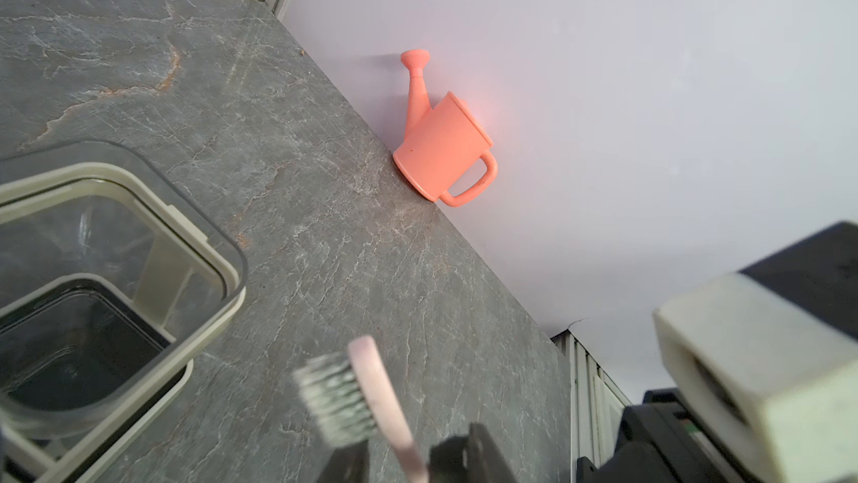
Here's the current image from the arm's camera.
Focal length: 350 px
(1) Is the coral plastic watering can less than 20 cm from where the fingers end? Answer yes or no.
Solution: no
